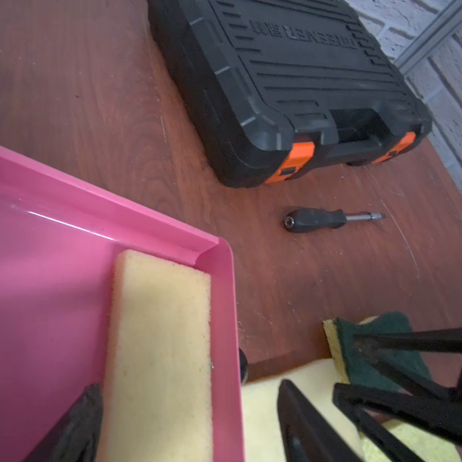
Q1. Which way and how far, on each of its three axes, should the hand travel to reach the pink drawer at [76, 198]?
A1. Left by 2.9 in, up by 1.4 in, forward by 3.8 in.

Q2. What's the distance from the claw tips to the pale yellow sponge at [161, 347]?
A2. 3.1 in.

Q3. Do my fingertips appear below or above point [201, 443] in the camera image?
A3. Above.

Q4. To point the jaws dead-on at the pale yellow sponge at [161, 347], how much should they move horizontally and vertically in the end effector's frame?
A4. Left by 0.8 in, down by 1.8 in.

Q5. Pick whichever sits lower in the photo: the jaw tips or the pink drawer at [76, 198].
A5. The jaw tips.

